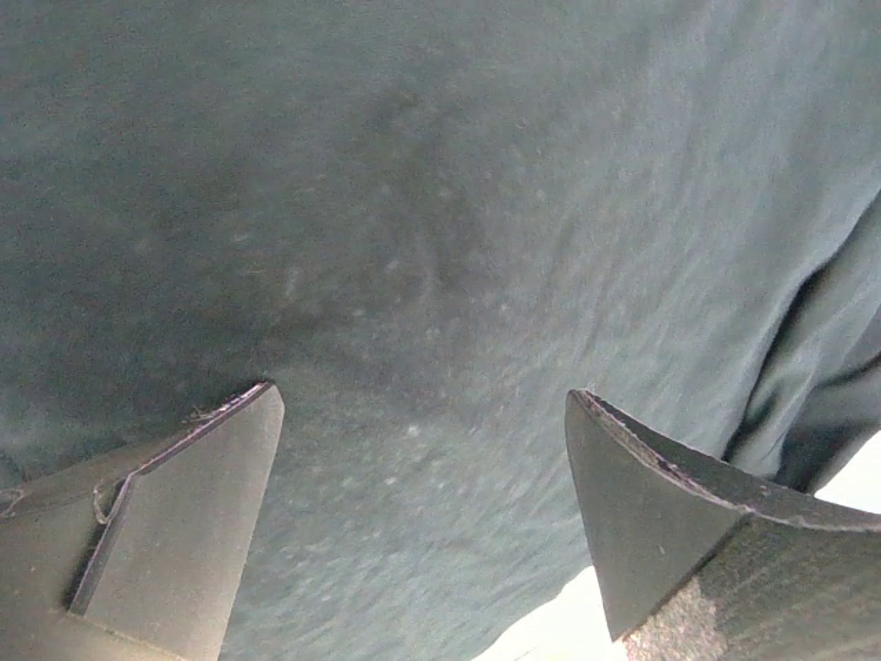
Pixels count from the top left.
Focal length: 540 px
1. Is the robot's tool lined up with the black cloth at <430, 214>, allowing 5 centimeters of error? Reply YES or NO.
YES
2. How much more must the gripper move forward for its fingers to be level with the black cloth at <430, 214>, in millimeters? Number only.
37
